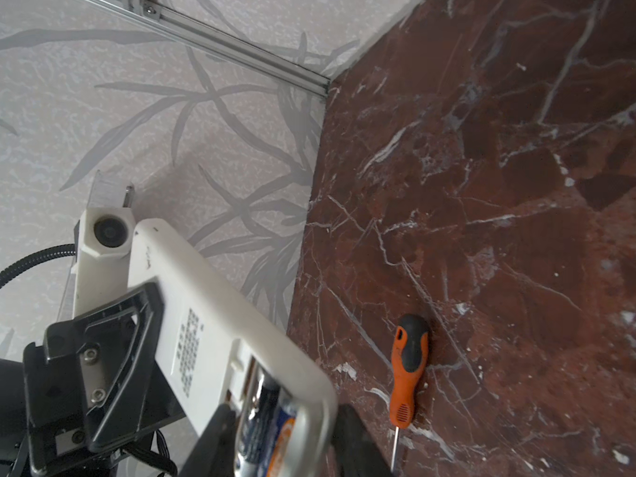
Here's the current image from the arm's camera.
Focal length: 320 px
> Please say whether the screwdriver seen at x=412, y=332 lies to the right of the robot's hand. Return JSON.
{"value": true}
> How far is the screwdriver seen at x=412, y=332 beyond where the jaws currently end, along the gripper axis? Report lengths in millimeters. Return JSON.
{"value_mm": 167}
